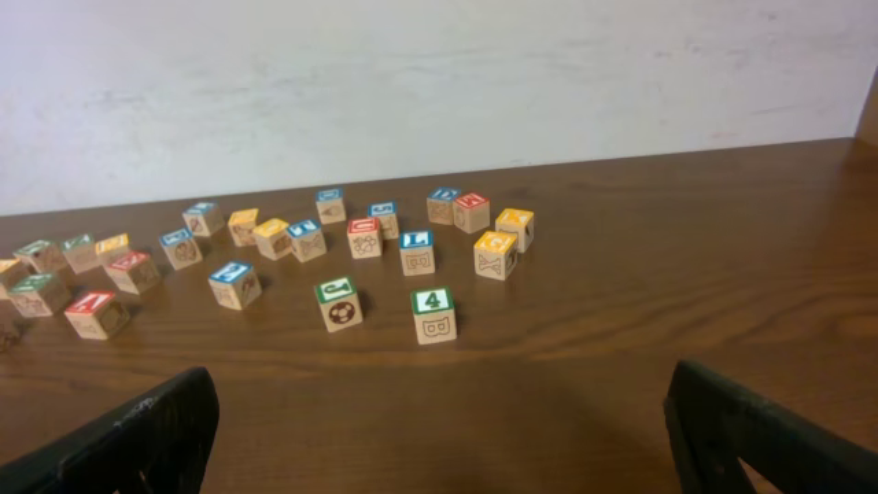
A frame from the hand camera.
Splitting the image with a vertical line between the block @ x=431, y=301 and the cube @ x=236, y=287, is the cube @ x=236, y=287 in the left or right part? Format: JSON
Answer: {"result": "left"}
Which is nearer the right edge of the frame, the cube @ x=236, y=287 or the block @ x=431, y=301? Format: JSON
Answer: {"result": "the block"}
